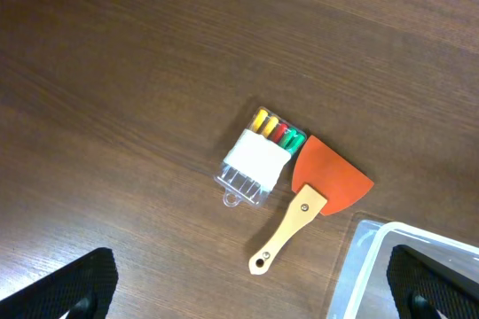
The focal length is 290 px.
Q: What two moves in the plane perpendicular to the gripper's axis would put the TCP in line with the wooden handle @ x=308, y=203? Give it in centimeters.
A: To center the wooden handle @ x=308, y=203 on the tool axis, the gripper moves 6.7 cm right and 13.3 cm down.
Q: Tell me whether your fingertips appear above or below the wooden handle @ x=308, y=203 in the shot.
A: In the shot, the fingertips are below the wooden handle @ x=308, y=203.
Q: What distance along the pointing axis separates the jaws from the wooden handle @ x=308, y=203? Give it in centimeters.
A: Around 22.6 cm to go.
